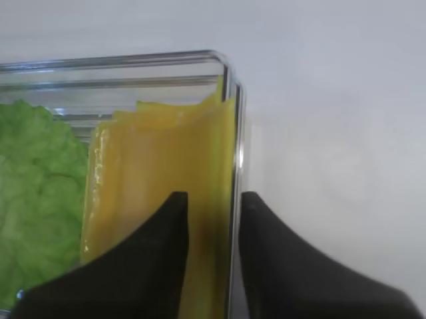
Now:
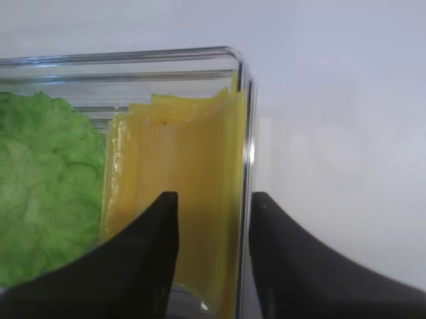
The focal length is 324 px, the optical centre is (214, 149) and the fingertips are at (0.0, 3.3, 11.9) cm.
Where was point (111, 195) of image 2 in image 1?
[92, 208]
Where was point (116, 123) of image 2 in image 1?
[99, 132]
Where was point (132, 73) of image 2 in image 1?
[117, 79]
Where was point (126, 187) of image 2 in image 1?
[108, 200]
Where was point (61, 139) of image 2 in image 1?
[41, 149]
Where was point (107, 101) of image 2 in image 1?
[90, 109]
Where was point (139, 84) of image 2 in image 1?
[124, 91]
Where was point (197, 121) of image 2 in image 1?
[183, 128]
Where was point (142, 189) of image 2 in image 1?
[124, 202]
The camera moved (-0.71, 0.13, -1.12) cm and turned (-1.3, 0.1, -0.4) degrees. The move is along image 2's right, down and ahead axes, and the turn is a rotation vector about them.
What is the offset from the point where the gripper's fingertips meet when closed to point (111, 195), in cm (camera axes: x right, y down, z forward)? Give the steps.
Same point in image 1: (92, 208)
Lens distortion: small
With the camera's turn undone = (92, 208) rotated by (1.3, -0.1, 0.4) degrees = (91, 200)
Parallax in x = 91 - 111 = -20 px
Pixels from centre = 91 - 214 = -123 px
Depth = (focal length * move right - pixels from centre * move ahead) / parallax = (324 * (-0.71) - (-123) * (-1.12)) / (-20) = (-230.04 - 137.76) / (-20) = -367.8 / (-20) = 18.4 cm
Right of the camera = (x - centre x) * depth / focal length = (111 - 214) * 18.4 / 324 = -5.8 cm
Down from the camera = (y - centre y) * depth / focal length = (195 - 149) * 18.4 / 324 = 2.6 cm
From the fingertips = (right, down, depth) - fingertips = (-5.8, 2.6, 18.4) - (0.0, 3.3, 11.9) = (-5.8, -0.7, 6.5) cm
Between the fingers? no
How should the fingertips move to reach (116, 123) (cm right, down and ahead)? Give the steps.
Same point in image 1: (99, 132)
Lens distortion: small
With the camera's turn undone = (99, 132) rotated by (1.3, -0.1, 0.4) degrees = (98, 124)
Parallax in x = 98 - 116 = -18 px
Pixels from centre = 98 - 214 = -116 px
Depth = (focal length * move right - pixels from centre * move ahead) / parallax = (324 * (-0.71) - (-116) * (-1.12)) / (-18) = (-230.04 - 129.92) / (-18) = -359.96 / (-18) = 20.0 cm
Right of the camera = (x - centre x) * depth / focal length = (116 - 214) * 20.0 / 324 = -6.0 cm
Down from the camera = (y - centre y) * depth / focal length = (123 - 149) * 20.0 / 324 = -1.6 cm
From the fingertips = (right, down, depth) - fingertips = (-6.0, -1.6, 20.0) - (0.0, 3.3, 11.9) = (-6.0, -4.9, 8.1) cm
Between the fingers? no
